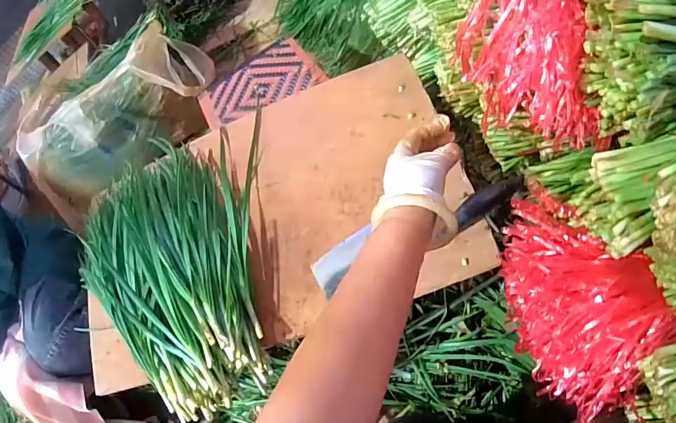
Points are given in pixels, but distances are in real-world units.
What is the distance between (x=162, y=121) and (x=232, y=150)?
0.624 m

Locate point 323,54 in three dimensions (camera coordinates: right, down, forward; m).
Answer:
(-0.055, -0.506, 1.325)

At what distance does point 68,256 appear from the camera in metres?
0.838

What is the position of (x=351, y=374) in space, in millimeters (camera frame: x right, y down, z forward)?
(7, 105, 266)

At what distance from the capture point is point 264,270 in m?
0.587

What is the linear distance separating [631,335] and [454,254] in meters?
0.242

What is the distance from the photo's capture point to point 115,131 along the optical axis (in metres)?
1.142

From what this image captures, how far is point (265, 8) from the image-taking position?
1.510 meters

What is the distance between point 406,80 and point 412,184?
335 millimetres

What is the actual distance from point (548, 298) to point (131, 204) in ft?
2.095

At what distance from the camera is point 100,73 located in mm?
1270

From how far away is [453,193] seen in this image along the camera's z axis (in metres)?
0.534

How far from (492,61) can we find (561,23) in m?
0.085

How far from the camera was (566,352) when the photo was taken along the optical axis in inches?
13.11

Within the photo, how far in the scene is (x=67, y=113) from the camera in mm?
1037

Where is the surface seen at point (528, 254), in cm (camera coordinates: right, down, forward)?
(18.4, 4.1, 38.8)

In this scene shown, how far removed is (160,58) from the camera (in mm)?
1145
